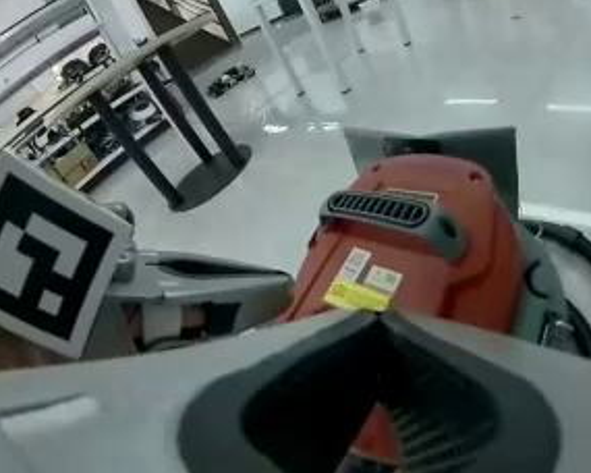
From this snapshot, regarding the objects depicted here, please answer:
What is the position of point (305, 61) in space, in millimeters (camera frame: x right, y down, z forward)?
(36, -1756, 2873)

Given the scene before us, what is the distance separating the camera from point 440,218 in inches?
8.90

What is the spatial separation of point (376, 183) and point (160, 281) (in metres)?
0.229

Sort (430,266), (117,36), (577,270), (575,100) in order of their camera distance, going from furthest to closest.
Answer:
(117,36) → (575,100) → (577,270) → (430,266)

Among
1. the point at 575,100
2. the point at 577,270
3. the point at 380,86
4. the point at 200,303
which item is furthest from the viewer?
the point at 380,86

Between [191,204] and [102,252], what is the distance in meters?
1.635

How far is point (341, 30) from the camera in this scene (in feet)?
10.966

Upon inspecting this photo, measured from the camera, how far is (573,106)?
2.383 feet

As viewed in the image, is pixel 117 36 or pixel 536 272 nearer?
pixel 536 272

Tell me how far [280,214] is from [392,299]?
989mm

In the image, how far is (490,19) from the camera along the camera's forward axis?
1.543 m

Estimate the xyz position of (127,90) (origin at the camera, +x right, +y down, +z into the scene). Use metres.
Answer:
(-1.974, -1.512, 3.242)

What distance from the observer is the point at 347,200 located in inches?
11.45

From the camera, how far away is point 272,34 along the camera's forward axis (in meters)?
1.823

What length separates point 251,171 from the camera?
5.305 ft

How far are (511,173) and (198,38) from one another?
268.33 inches

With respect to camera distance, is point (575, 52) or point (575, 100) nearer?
point (575, 100)

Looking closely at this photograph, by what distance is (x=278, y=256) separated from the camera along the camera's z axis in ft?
3.476

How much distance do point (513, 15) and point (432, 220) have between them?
231.7cm

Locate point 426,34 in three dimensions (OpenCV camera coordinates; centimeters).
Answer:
(93.3, -150.9, 187.1)

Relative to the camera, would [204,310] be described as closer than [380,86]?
Yes

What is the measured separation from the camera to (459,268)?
0.226 m

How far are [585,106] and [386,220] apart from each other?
1.058 meters
